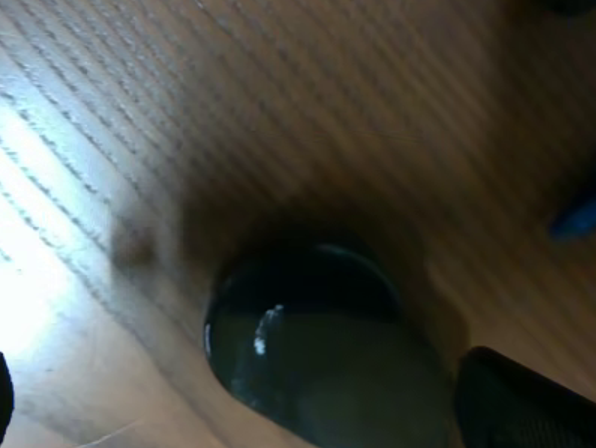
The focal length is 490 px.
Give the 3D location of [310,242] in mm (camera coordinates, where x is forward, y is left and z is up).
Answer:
(124, -3, -5)

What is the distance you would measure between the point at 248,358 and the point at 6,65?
8.8 centimetres

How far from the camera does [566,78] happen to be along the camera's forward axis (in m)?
0.118

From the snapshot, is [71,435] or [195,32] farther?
[71,435]

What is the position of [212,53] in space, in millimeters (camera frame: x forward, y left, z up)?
(108, 20, 39)

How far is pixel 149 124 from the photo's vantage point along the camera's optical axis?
0.364 feet

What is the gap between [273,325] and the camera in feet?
0.356

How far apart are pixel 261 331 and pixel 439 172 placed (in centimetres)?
5.6

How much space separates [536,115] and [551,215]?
0.025m

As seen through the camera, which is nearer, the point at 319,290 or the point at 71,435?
the point at 319,290

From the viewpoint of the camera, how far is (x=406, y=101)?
0.116 m

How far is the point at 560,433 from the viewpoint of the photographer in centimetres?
7.2

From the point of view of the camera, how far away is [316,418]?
0.118m

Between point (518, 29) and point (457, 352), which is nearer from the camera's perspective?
point (518, 29)

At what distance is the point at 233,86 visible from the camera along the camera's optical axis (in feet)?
0.363

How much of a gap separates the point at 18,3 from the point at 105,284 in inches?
2.77

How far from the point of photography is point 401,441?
0.407 feet

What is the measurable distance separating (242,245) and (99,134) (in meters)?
0.044

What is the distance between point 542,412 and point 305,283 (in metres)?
0.048

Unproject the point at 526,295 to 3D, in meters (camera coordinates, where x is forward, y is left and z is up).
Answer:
(0.134, -0.057, -0.018)

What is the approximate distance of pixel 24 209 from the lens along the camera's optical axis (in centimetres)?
11.4
